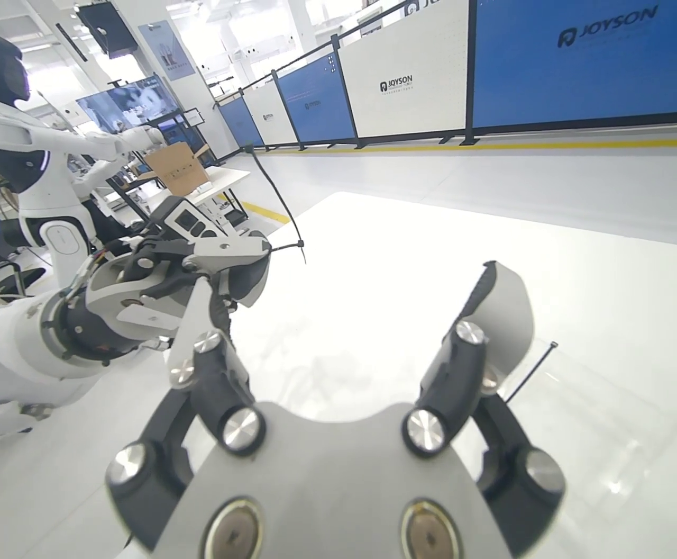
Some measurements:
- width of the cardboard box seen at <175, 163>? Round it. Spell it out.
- Twenty-four centimetres
